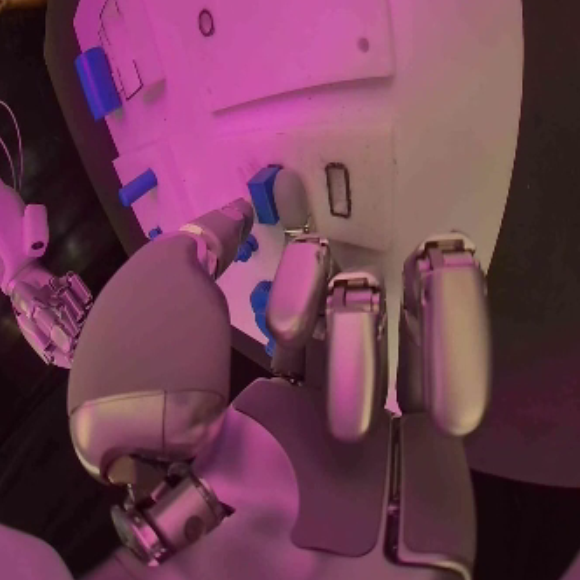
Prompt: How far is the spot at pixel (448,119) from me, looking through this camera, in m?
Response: about 0.075m

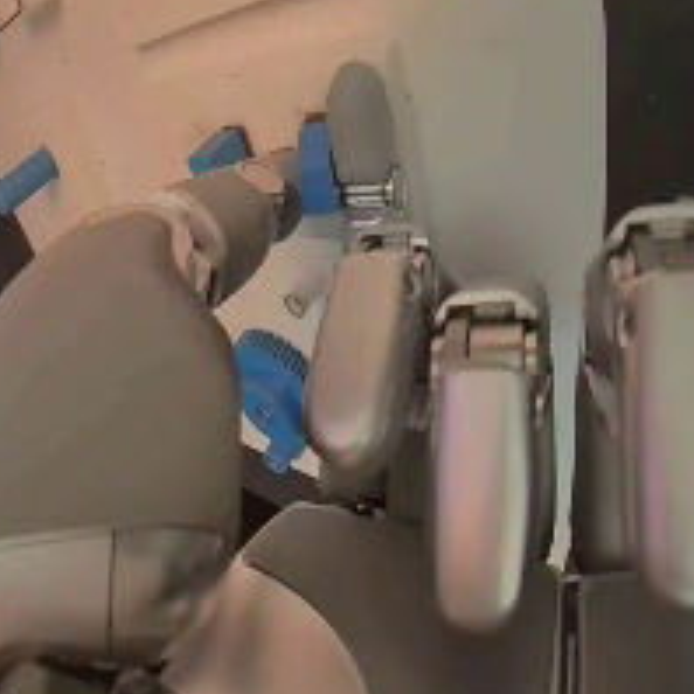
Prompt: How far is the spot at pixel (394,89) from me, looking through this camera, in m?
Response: about 0.123m

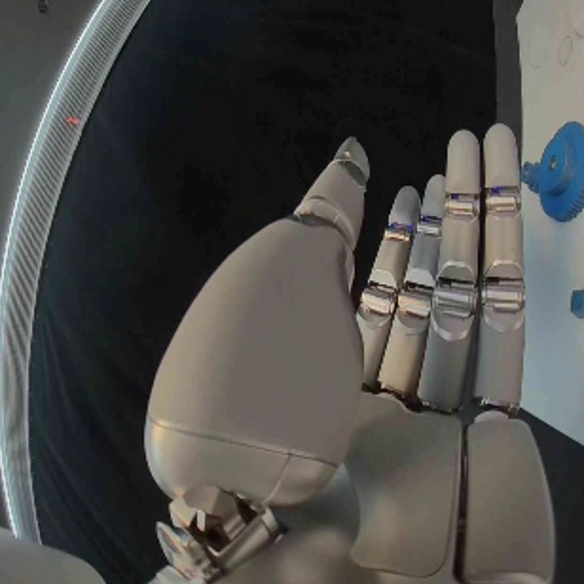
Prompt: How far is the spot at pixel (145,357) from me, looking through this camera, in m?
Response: about 0.701m

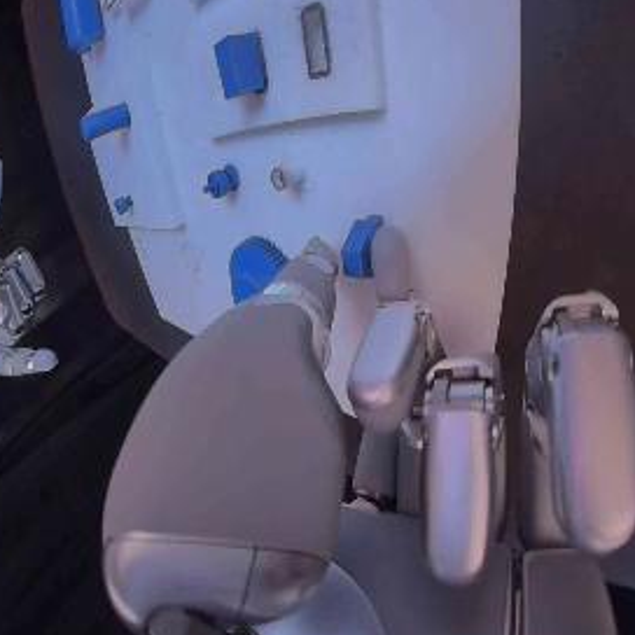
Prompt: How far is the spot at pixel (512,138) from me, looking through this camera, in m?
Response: about 0.097m

